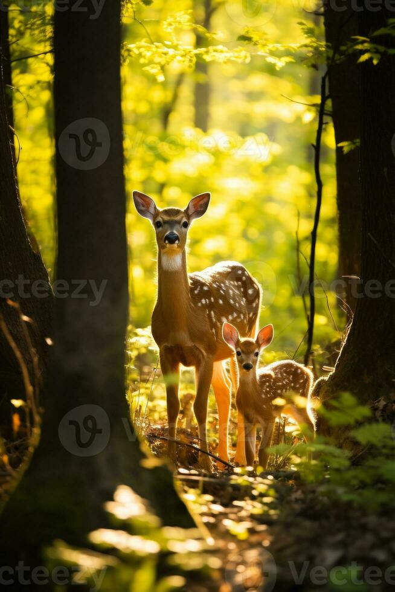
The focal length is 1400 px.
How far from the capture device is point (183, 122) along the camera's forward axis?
2379 inches

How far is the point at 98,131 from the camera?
9250mm

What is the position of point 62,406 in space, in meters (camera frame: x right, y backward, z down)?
(-0.87, -9.08, 0.71)

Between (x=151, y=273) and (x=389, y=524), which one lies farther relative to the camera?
(x=151, y=273)

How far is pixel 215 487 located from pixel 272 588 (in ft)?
9.14

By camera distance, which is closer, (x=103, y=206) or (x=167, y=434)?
(x=103, y=206)

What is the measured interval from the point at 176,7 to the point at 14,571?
33.6 m

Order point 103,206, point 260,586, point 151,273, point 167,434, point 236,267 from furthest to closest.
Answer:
point 151,273, point 236,267, point 167,434, point 103,206, point 260,586

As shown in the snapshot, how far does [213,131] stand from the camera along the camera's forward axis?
128 ft

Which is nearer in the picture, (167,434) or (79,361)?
(79,361)

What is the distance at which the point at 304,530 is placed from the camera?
8500 mm

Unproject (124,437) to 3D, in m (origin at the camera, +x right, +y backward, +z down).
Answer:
(-0.48, -9.19, 0.92)

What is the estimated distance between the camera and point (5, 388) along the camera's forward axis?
12.3m

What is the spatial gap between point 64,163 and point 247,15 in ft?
87.4

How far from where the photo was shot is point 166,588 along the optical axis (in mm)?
6965

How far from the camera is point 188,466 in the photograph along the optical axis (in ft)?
44.8

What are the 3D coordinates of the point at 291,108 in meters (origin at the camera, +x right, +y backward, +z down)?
(2.76, -41.16, -5.51)

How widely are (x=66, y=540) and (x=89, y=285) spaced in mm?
1866

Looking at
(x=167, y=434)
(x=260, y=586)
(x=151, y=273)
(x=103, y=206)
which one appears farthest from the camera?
(x=151, y=273)

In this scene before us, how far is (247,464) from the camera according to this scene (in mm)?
13812

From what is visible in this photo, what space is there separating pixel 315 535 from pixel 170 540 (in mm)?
1396

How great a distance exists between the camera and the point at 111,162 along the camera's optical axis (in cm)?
940

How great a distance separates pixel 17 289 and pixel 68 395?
13.0 feet
